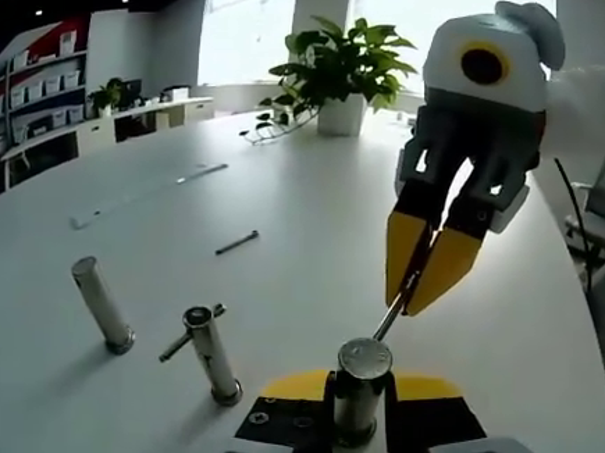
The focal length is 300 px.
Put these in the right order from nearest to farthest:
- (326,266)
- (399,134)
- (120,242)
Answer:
(326,266)
(120,242)
(399,134)

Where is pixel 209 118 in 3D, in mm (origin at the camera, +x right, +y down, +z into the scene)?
(-1083, -1204, 3064)

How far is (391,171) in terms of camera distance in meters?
0.524

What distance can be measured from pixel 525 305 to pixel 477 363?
95mm

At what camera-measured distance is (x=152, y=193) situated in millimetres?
410

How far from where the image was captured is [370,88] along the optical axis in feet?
2.230

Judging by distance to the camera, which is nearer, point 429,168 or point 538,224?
point 429,168

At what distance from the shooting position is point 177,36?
369.8cm

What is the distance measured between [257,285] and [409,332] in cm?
12.3

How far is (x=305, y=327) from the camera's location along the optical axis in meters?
0.194

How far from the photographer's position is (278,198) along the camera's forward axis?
39.4 centimetres

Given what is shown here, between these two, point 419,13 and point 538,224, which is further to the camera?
point 419,13

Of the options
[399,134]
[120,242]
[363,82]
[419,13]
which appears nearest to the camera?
[120,242]

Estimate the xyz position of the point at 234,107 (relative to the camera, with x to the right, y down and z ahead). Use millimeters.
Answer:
(-897, -1482, 3438)

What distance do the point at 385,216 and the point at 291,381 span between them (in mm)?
284

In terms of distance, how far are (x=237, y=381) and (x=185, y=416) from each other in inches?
1.53

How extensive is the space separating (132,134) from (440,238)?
3.915 metres

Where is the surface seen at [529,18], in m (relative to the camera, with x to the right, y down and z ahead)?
(0.122, -0.126, 0.099)

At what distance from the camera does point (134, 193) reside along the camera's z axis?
0.412 meters

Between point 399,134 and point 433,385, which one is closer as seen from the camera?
point 433,385

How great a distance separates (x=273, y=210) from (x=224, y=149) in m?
0.358

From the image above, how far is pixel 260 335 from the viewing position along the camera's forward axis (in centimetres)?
18.7

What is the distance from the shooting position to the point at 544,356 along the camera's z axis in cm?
14.7
